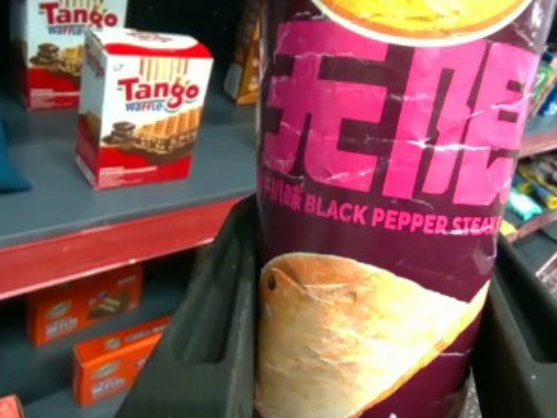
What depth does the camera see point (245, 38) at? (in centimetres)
Estimated at 68.6 centimetres.

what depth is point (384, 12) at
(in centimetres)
Around 7.3 centimetres.

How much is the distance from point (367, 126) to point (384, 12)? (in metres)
roughly 0.017 metres

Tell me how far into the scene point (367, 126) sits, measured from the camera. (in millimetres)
Depth: 77 millimetres.

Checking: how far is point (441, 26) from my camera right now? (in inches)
Somewhere near 2.8 inches.

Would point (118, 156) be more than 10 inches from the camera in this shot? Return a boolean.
True

